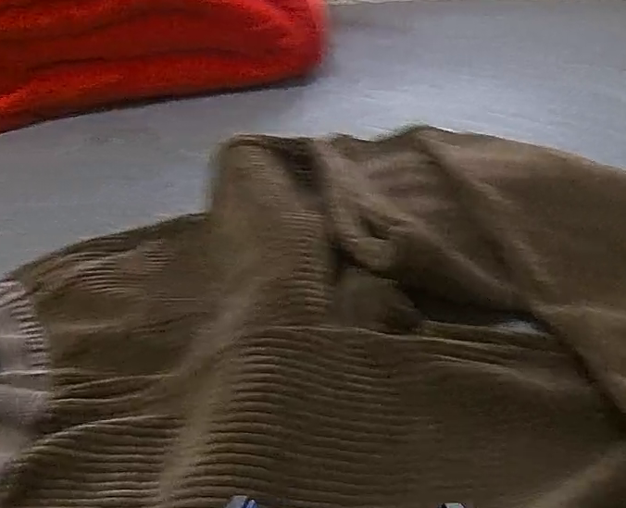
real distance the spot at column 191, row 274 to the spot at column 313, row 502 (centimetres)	23.5
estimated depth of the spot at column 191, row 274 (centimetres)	51.0
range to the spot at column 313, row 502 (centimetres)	32.0
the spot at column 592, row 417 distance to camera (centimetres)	34.4
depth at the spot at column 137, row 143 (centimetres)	83.5
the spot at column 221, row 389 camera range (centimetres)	36.3
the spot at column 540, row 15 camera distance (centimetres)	123.9
